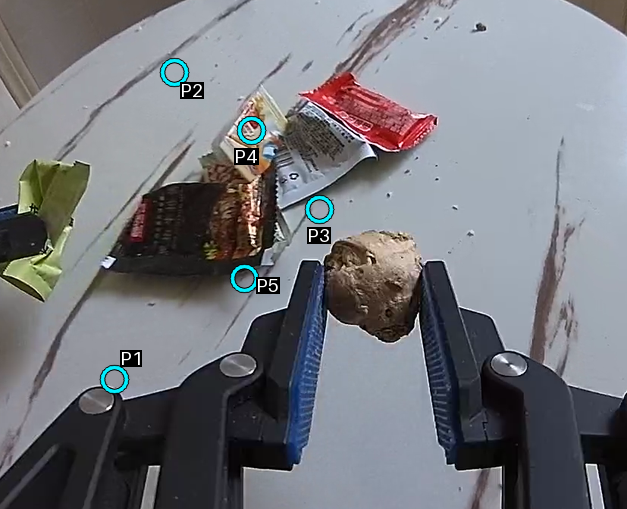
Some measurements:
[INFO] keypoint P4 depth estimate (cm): 23.1
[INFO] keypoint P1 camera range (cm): 19.8
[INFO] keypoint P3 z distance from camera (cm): 22.5
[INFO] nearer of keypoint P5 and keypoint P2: keypoint P5
